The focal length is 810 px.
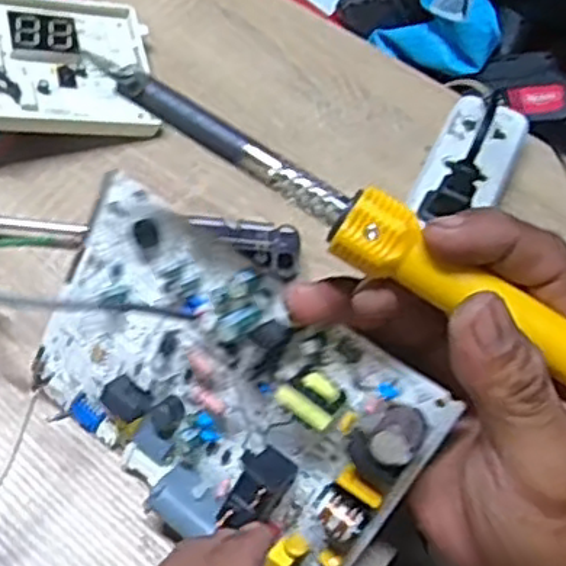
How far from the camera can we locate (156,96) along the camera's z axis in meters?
0.27

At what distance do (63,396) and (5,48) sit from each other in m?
0.21

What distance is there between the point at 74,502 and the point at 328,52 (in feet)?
1.04

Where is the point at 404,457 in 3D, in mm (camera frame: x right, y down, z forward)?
(42, 62, 294)

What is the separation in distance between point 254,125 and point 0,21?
6.32 inches

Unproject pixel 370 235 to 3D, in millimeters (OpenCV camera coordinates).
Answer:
(28, -15, 266)

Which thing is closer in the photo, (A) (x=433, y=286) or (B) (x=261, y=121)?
(A) (x=433, y=286)

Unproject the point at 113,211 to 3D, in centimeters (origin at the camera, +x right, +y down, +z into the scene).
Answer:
(-7.4, -3.2, 34.7)

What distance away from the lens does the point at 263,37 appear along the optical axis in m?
0.52

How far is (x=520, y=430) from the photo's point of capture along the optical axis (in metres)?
0.26

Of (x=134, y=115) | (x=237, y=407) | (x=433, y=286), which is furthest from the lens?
(x=134, y=115)

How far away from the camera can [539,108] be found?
0.83 metres

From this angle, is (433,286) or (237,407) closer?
(433,286)

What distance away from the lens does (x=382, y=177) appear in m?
0.48

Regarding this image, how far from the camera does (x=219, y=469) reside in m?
0.35

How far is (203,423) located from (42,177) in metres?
0.19

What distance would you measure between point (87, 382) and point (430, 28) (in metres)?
0.63

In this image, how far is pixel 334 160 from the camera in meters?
0.48

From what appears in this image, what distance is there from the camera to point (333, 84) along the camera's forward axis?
0.50 m

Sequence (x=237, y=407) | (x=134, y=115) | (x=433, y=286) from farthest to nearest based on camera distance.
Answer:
1. (x=134, y=115)
2. (x=237, y=407)
3. (x=433, y=286)

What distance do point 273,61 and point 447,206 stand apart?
164 millimetres

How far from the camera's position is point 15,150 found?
1.492ft
